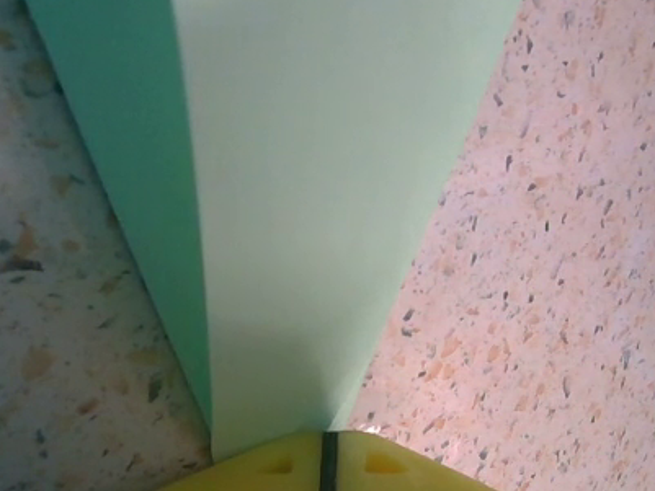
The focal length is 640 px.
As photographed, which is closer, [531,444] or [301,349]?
[301,349]

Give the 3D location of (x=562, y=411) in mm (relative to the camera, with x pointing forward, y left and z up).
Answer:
(142, -52, -37)

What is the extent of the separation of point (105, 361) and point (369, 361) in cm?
4.0

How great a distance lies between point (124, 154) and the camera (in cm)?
6.2

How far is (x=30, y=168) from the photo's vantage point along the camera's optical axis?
0.196ft

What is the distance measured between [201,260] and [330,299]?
0.022m

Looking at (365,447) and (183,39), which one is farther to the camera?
(365,447)

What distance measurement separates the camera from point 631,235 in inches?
5.54

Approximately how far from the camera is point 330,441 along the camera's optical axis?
85mm

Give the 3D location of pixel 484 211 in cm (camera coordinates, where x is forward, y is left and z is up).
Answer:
(10.6, -2.6, 0.6)

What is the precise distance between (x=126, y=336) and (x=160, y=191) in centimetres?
1.8

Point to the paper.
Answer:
[337, 137]

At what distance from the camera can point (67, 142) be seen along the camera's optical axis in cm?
6.1

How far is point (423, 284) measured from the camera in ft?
0.329

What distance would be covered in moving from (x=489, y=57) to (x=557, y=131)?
2.6 cm

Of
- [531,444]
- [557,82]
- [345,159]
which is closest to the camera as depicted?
[345,159]

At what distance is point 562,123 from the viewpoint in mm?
113

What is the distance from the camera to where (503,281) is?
0.375ft
